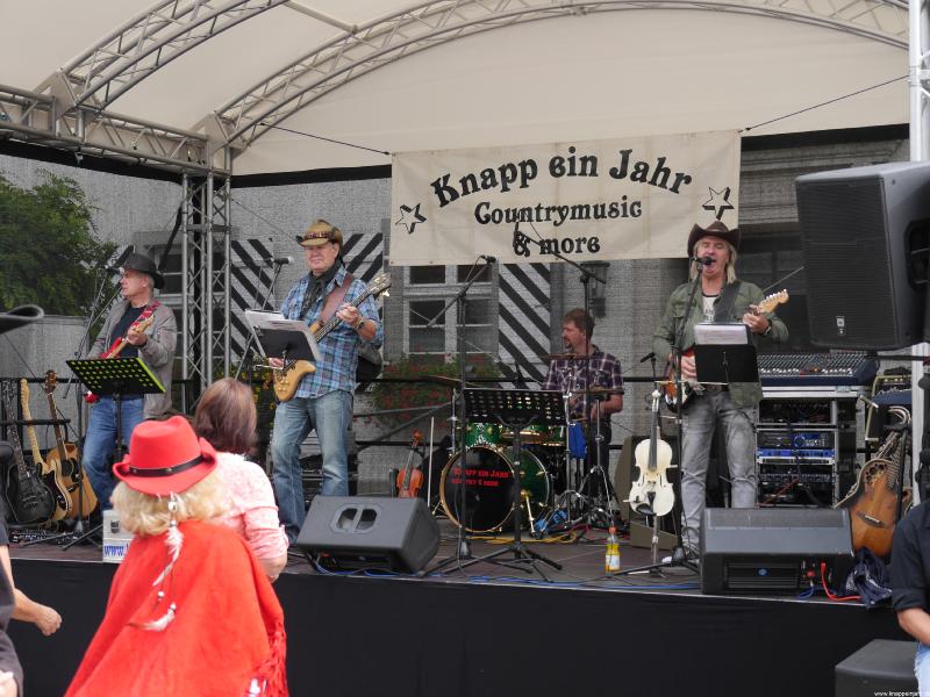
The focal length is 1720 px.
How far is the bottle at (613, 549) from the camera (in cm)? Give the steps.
Endpoints: (612, 524), (612, 573)
True size: about 24.7 cm
Apparent size = 573 - 524 = 49 px
Depth = focal length * true size / apparent size = 1720 * 24.7 / 49 = 867.0 cm
